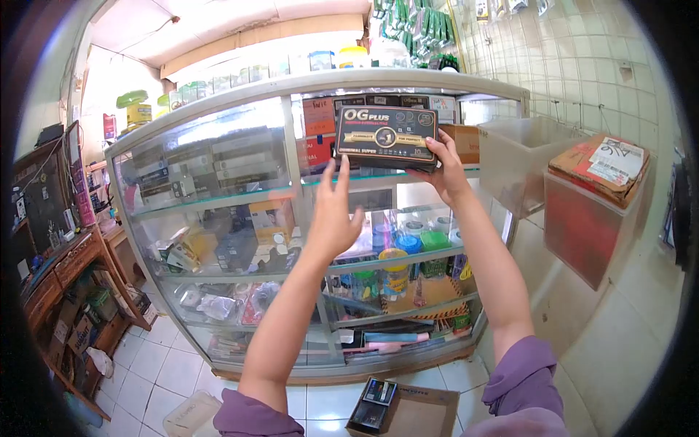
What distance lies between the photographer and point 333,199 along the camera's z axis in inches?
12.50

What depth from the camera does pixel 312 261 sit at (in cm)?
27.9

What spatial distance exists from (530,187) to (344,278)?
66.5 centimetres

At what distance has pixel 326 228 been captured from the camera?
0.299 meters

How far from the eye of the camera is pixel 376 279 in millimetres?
726

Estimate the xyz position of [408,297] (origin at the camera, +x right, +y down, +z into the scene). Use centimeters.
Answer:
(24.4, 35.3, 90.8)

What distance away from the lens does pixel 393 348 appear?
2.400ft

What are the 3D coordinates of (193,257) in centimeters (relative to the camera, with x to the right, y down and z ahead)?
(-49.9, 12.9, 56.0)

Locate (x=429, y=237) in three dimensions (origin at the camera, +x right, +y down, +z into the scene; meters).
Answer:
(0.283, 0.078, 0.786)

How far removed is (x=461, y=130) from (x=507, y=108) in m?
0.264

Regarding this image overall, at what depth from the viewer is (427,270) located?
761 millimetres

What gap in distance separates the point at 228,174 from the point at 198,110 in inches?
7.91

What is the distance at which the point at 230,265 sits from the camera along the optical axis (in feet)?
1.799

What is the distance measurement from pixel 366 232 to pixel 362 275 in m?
0.163

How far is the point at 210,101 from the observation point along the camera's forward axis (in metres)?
0.343

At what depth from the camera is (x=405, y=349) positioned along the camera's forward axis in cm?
72.8

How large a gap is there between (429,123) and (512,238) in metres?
0.476
